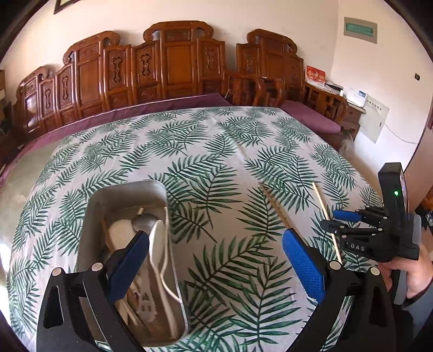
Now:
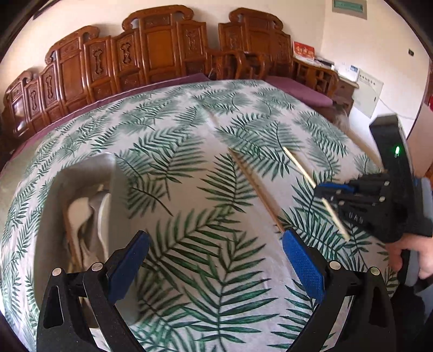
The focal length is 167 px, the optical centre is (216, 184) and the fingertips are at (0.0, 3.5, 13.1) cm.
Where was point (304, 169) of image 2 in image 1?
[320, 204]
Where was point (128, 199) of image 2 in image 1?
[172, 225]
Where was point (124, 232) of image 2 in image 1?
[174, 257]
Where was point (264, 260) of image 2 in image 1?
[291, 279]
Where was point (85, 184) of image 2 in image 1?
[122, 205]
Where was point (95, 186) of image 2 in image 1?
[134, 208]
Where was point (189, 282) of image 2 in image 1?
[234, 298]
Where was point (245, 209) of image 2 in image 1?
[276, 238]
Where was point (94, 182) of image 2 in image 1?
[132, 204]
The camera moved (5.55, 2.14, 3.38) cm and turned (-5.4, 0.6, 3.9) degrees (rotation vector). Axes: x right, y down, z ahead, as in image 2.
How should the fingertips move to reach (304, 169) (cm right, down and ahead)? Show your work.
Same point in image 1: (320, 204)
Lens distortion: too large to triangulate
Depth ~ 24.7 cm
Right of the camera ~ 14.5 cm
Down from the camera ~ -2.4 cm
Offset = (right, down, depth) - fingertips = (14.5, -2.4, 24.7) - (0.0, 3.5, 13.1) = (14.5, -5.9, 11.6) cm
Between the fingers? no
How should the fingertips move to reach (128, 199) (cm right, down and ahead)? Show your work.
Same point in image 1: (172, 225)
Lens distortion: too large to triangulate
Depth ~ 20.3 cm
Right of the camera ~ -11.9 cm
Down from the camera ~ 2.1 cm
Offset = (right, down, depth) - fingertips = (-11.9, 2.1, 20.3) - (0.0, 3.5, 13.1) = (-11.9, -1.4, 7.2) cm
Between the fingers? no
